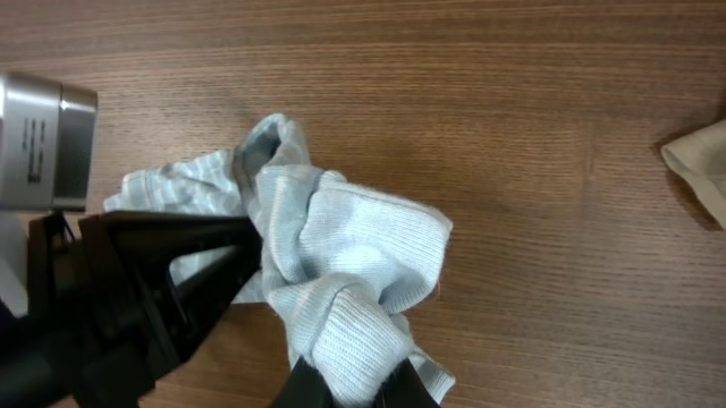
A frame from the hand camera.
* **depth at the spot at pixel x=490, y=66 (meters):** 0.216
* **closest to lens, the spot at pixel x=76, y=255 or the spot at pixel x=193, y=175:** spot at pixel x=76, y=255
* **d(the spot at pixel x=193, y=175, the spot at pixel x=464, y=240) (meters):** 0.176
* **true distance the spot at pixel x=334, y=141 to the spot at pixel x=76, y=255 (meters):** 0.144
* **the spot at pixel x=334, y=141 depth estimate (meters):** 0.233
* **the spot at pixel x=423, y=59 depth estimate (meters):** 0.223
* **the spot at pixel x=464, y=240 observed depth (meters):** 0.220
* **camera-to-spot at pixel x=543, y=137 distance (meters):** 0.212
